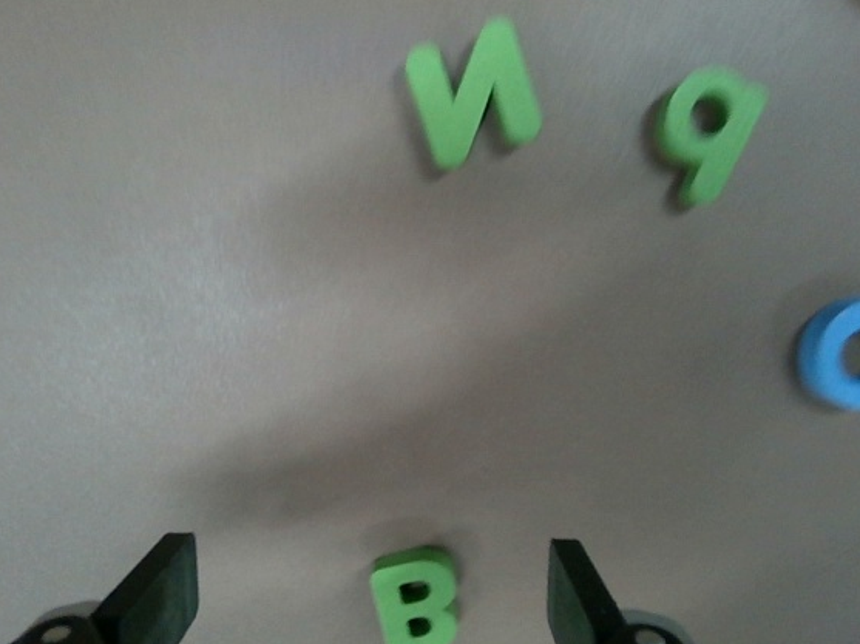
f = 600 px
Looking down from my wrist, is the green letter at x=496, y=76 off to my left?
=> no
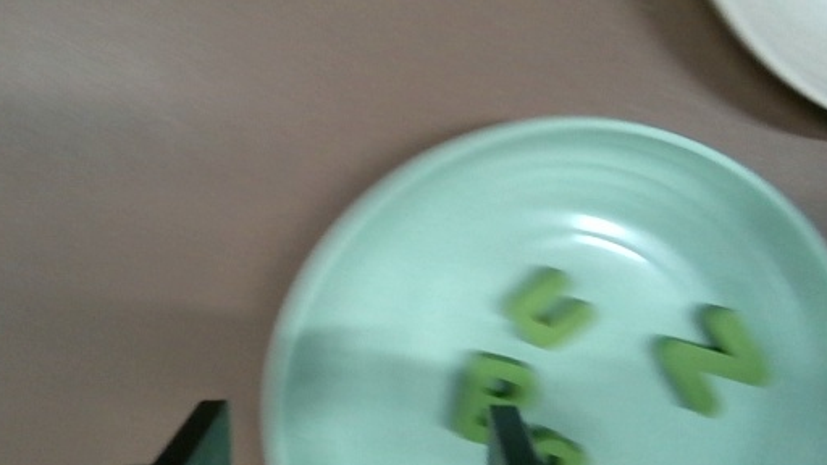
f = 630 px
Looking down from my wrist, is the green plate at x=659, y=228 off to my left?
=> no
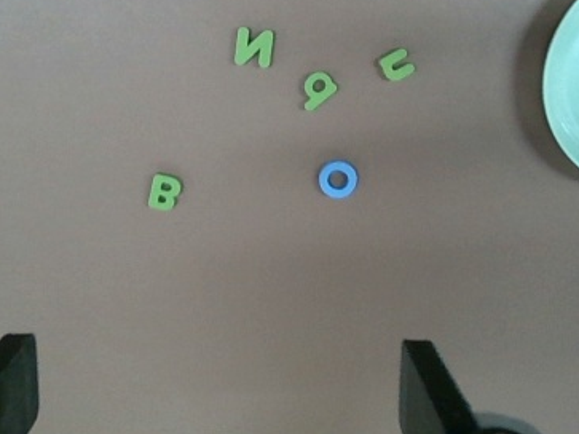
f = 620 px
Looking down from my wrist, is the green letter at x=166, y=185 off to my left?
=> yes
